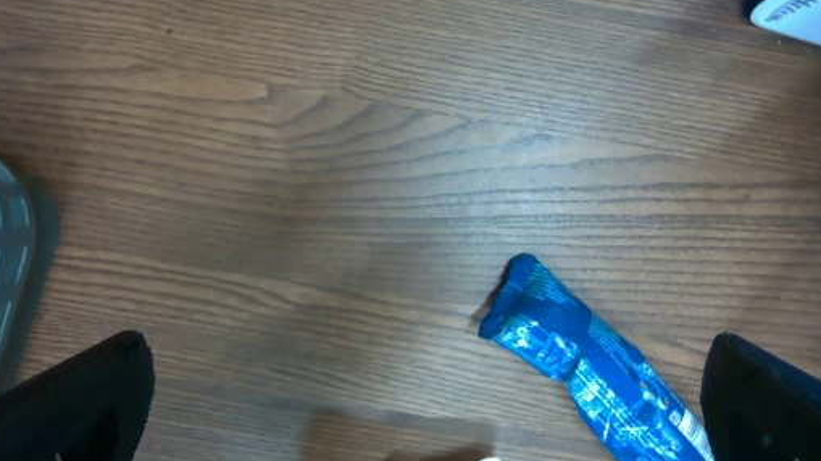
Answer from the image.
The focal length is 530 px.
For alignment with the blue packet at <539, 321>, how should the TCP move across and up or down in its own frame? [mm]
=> right by 69 millimeters, down by 139 millimeters
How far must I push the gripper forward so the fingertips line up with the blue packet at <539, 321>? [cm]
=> 16.9 centimeters
